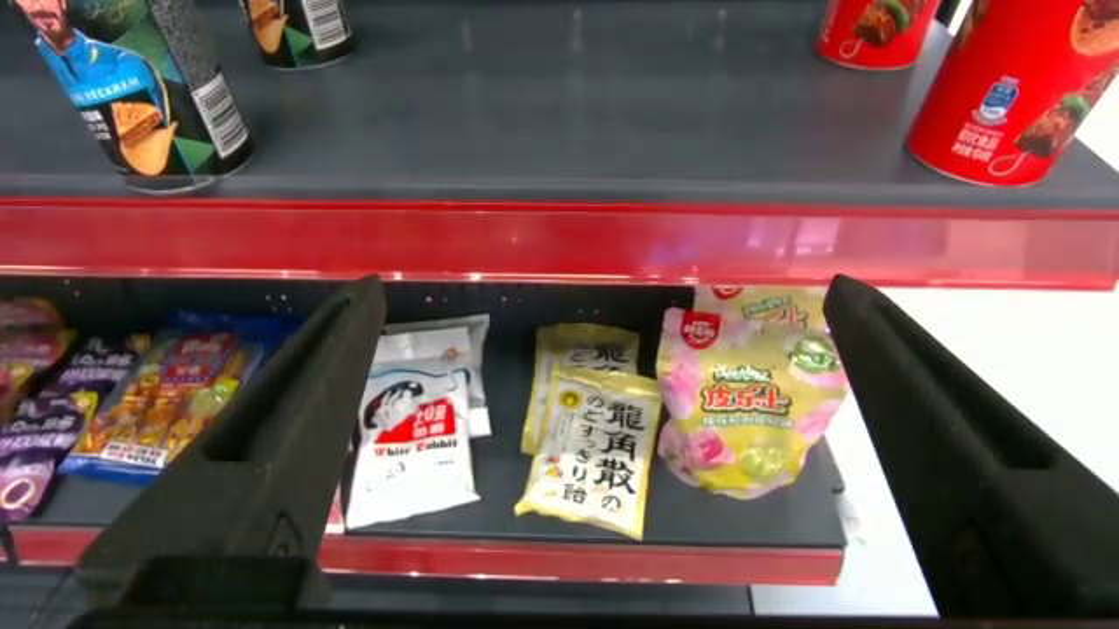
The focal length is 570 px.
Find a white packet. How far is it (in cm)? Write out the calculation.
Position in the image: (417, 446)
Opposite edges: (411, 329), (413, 516)
Size in the image = sqrt((413 - 411)**2 + (516 - 329)**2) = 187 px
True size ~ 22.4 cm
Distance = focal length * true size / size in the image = 570 * 22.4 / 187 = 68.3 cm
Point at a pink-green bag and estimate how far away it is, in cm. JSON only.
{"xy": [752, 392], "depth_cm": 57.3}
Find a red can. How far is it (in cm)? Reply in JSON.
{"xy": [1014, 88], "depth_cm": 26.0}
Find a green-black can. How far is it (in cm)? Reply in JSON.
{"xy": [133, 88], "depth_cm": 25.5}
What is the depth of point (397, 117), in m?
0.343
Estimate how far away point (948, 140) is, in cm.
28.8
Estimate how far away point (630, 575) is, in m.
0.626
